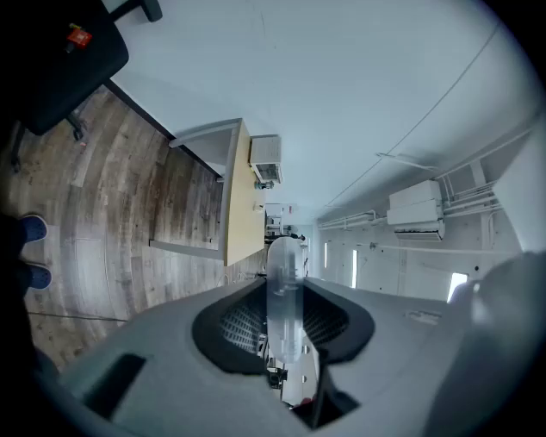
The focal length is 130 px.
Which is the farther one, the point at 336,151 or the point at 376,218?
the point at 376,218

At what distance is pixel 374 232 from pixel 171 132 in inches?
190.99

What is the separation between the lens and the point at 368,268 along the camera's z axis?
3496mm

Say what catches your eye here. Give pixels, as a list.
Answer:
- calculator [285,294]

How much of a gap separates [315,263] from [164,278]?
6.518m

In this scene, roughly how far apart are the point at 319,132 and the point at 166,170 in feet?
4.587

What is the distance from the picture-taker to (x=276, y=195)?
276.0 cm

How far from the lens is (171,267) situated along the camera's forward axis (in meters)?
1.057

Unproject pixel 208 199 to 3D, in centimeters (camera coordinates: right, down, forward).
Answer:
(-88.7, -26.0, 168.3)

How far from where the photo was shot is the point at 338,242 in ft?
20.252

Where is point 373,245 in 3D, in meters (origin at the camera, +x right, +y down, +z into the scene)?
(2.099, 0.571, 2.285)

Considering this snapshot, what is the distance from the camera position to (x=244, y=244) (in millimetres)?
990

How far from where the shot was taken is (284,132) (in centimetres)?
95.3

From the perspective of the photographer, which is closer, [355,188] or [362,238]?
[355,188]

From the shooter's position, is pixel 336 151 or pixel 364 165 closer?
pixel 336 151

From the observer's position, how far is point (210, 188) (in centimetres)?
170.8

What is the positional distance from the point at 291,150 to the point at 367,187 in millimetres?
1720

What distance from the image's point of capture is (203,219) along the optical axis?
1.584 metres
